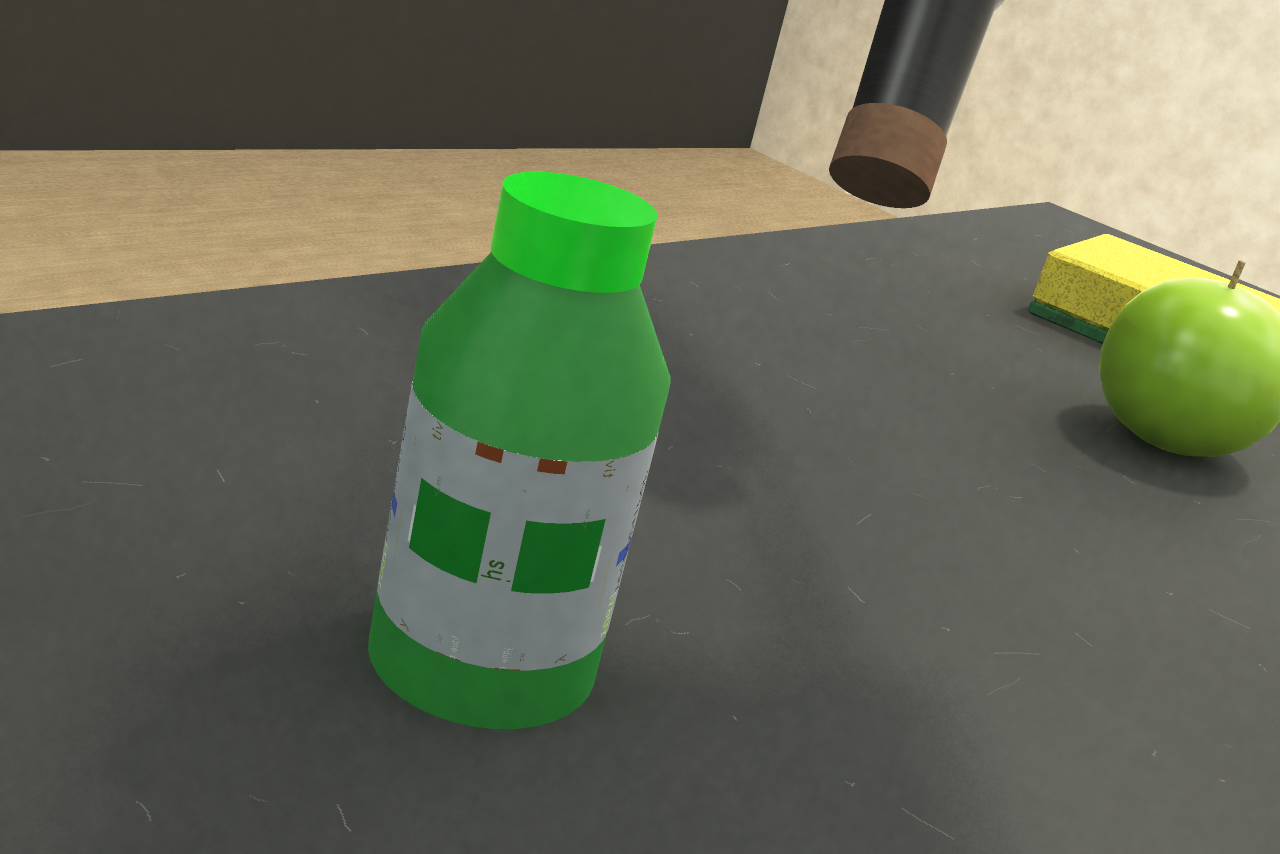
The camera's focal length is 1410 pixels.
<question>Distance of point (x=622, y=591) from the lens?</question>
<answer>Roughly 35.0 centimetres.</answer>
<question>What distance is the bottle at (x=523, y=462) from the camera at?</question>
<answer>Roughly 26.4 centimetres.</answer>
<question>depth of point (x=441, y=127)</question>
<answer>Roughly 326.3 centimetres.</answer>
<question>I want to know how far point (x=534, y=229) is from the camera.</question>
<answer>Roughly 25.8 centimetres.</answer>
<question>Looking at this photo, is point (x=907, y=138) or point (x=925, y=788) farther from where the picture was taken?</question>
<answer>Point (x=907, y=138).</answer>
